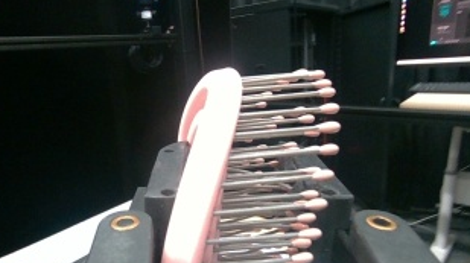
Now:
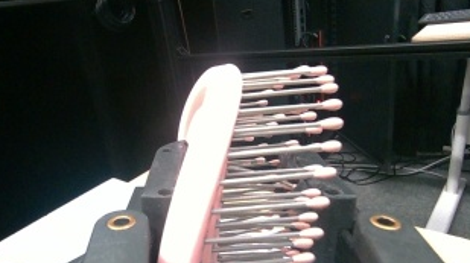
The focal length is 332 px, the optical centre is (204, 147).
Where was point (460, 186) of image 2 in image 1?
[448, 242]
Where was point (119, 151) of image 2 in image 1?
[133, 179]
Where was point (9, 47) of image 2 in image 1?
[54, 80]
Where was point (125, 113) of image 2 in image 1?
[143, 145]
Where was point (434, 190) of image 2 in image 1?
[424, 244]
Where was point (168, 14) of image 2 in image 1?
[190, 63]
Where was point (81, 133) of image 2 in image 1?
[102, 159]
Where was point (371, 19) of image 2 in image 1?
[370, 82]
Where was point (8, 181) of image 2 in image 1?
[34, 196]
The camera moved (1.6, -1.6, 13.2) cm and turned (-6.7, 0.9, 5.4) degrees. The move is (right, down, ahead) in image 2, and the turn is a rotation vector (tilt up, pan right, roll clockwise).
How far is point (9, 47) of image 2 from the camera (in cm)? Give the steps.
In image 1: (54, 80)
Lens distortion: small
Without the rotation = (54, 80) rotated by (6.7, -0.9, -5.4) degrees = (36, 53)
Shift in x = 36 - 9 = 27 px
Pixels from centre = 36 - 204 = -168 px
Depth = (focal length * move right - pixels from centre * move ahead) / shift = (332 * 1.6 - (-168) * 13.2) / 27 = (531.2 - (-2217.6)) / 27 = 2748.8 / 27 = 101.8 cm
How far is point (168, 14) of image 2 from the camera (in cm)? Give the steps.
In image 1: (190, 63)
Lens distortion: small
Without the rotation = (190, 63) rotated by (6.7, -0.9, -5.4) degrees = (174, 22)
Shift in y = 22 - 14 = 8 px, too small to triangulate
Depth ≈ 130.3 cm
